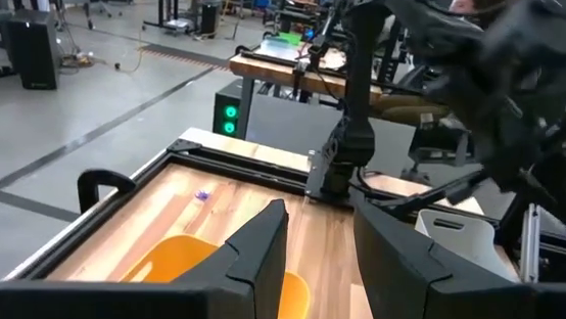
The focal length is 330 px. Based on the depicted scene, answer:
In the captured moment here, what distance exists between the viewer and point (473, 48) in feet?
1.131

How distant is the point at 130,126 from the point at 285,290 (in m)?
2.676

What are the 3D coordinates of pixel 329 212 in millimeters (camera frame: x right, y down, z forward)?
(95, 107, 672)

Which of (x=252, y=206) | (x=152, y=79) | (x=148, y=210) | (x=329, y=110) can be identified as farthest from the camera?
(x=152, y=79)

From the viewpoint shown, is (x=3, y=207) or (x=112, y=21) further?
(x=112, y=21)

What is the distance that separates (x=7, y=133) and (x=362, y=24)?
8.903 ft

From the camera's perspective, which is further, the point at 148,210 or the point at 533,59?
the point at 148,210

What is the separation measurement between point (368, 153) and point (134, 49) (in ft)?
16.032

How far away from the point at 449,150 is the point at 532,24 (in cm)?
185.3

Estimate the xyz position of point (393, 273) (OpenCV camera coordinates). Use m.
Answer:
(0.025, 0.025, 0.072)

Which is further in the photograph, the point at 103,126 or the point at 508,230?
the point at 103,126

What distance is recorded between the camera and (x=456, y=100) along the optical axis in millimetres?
368

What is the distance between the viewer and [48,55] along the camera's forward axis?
297.9 centimetres

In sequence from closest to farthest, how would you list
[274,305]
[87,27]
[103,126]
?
[274,305] < [103,126] < [87,27]

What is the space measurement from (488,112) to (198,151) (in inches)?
23.24

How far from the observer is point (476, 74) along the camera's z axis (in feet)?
1.142

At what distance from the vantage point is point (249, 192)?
68.6 cm

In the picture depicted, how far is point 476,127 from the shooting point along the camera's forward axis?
354mm

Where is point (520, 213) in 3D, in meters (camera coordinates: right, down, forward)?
(0.458, 0.104, 0.616)

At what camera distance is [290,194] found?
27.63 inches

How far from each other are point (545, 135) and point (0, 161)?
264.9 cm

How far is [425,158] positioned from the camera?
2.030 meters

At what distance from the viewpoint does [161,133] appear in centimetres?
272.1
